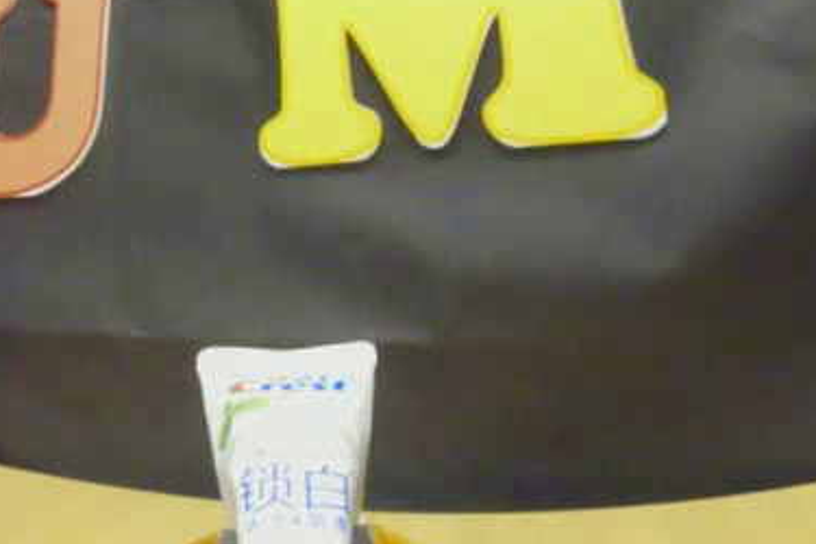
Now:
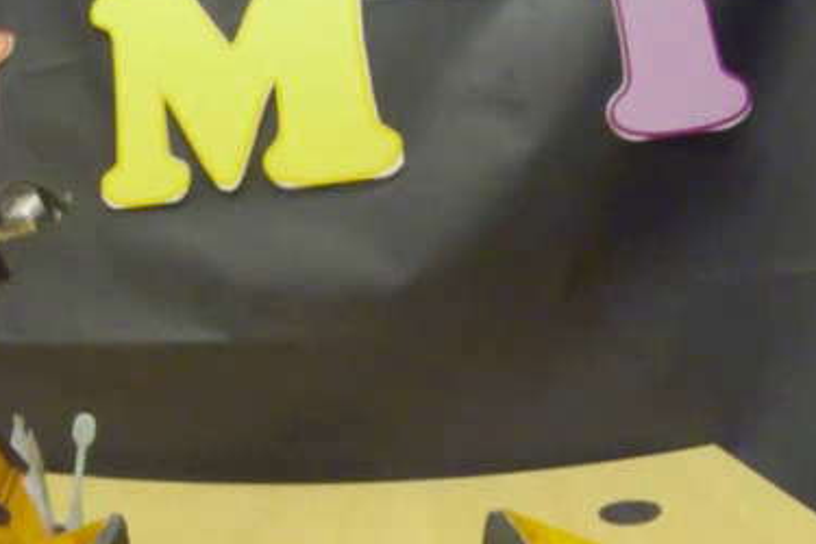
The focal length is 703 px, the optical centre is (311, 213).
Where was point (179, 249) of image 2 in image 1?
[366, 222]
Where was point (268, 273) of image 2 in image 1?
[487, 255]
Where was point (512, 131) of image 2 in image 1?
[794, 91]
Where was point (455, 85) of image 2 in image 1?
[722, 32]
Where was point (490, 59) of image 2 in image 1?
[762, 3]
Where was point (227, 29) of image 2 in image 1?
out of view
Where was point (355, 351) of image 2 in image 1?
[595, 356]
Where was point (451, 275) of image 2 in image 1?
[719, 265]
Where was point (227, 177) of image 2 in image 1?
[433, 131]
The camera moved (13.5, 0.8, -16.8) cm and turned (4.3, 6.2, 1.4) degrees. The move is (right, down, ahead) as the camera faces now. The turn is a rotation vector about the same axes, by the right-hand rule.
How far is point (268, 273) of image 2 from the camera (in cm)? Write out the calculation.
Same point in image 1: (487, 255)
Lens distortion: too large to triangulate
Depth by eye: about 74.6 cm
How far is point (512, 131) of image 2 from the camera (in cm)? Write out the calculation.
Same point in image 1: (794, 91)
Lens distortion: too large to triangulate
Depth by eye: about 67.7 cm
